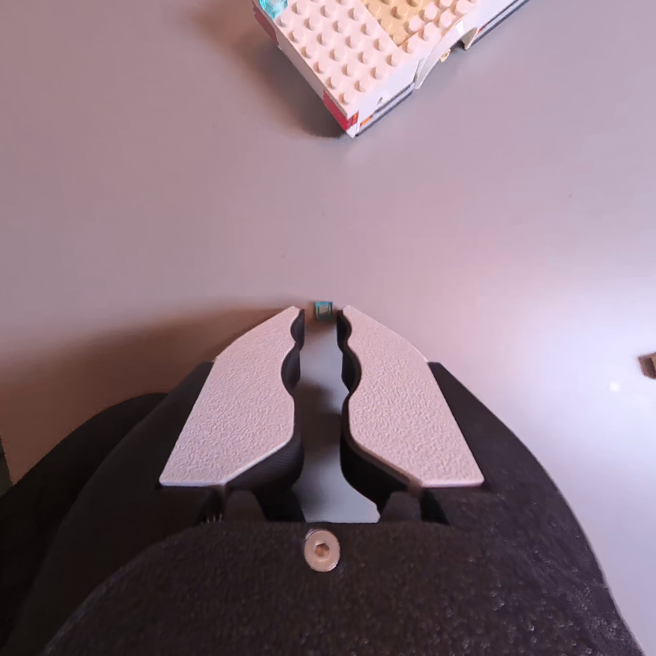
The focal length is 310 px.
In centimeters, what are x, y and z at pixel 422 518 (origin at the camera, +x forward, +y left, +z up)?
(6.3, -1.9, -3.9)

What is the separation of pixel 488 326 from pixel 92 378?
189 mm

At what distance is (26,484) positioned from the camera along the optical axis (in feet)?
0.425

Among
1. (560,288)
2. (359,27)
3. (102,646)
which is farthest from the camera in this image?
(560,288)

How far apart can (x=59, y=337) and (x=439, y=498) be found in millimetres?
175

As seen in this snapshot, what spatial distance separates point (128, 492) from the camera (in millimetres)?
60

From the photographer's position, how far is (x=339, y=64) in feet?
0.416

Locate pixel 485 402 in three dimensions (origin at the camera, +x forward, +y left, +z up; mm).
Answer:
(147, -74, -35)

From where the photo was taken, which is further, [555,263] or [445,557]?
[555,263]

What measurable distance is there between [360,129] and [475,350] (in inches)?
4.51

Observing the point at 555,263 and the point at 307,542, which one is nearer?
the point at 307,542

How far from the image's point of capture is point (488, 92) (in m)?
0.150

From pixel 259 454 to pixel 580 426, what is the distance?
0.507 ft

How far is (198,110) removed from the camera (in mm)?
149

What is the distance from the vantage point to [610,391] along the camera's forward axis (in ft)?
0.482

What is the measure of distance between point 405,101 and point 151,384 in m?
0.180

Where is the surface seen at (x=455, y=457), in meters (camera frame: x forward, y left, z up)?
(0.068, -0.028, -0.028)

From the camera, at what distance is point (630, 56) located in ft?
0.492

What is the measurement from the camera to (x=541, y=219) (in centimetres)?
14.9

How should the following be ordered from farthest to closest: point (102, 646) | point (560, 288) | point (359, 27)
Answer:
point (560, 288)
point (359, 27)
point (102, 646)

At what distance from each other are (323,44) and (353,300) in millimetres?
103

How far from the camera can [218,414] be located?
77 millimetres

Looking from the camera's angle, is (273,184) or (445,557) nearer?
(445,557)
